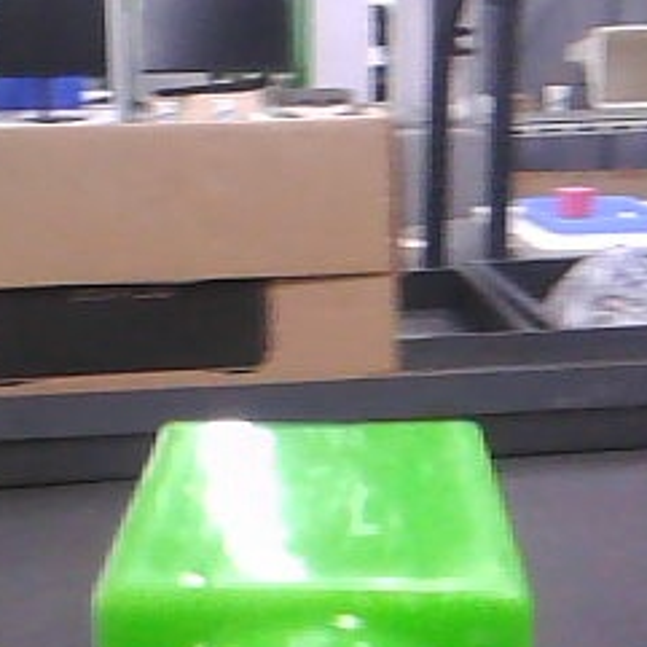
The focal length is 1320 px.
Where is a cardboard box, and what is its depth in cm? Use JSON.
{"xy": [22, 259], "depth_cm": 104.7}
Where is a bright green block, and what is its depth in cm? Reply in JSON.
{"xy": [315, 613], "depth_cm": 9.7}
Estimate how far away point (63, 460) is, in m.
1.064
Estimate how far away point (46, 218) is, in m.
1.044
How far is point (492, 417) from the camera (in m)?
1.098
